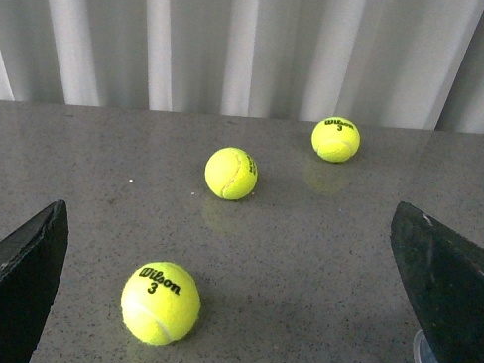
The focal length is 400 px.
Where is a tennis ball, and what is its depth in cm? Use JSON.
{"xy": [161, 302], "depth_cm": 32.1}
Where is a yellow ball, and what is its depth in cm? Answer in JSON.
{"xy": [334, 136], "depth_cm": 57.8}
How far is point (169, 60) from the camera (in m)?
0.661
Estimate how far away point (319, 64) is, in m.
0.663
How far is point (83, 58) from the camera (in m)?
0.676
